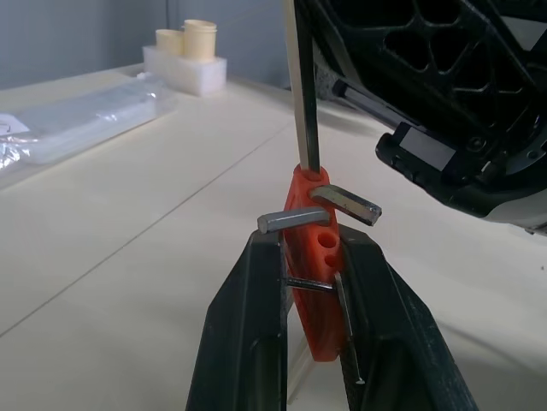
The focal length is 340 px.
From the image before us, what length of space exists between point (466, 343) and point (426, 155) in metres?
0.199

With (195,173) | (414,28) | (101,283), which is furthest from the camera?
(195,173)

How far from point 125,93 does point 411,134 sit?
45.3 cm

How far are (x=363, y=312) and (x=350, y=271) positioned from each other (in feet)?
0.035

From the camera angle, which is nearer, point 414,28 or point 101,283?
point 414,28

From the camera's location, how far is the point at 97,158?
378 mm

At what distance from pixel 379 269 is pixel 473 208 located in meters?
0.043

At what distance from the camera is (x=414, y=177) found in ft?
0.335

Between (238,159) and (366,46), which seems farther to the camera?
(238,159)

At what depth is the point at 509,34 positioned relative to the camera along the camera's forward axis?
2.74 inches

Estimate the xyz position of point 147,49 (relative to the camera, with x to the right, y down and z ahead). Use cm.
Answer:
(-22.6, -28.2, 58.8)

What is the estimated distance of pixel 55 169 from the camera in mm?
349

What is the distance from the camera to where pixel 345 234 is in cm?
8.5

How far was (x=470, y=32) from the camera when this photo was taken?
0.067 m

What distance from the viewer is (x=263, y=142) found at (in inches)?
18.54

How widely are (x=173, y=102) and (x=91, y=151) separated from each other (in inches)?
8.07

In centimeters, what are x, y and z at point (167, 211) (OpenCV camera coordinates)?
(-10.2, 0.3, 31.5)

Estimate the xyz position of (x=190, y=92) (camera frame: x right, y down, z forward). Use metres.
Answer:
(-0.151, -0.205, 0.595)

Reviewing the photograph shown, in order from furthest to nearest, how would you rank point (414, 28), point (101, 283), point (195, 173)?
point (195, 173) > point (101, 283) > point (414, 28)

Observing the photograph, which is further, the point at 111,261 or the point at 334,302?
the point at 111,261

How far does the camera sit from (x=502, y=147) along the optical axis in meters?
0.083

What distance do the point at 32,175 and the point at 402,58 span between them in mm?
377

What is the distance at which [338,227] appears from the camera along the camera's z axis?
8.8 cm
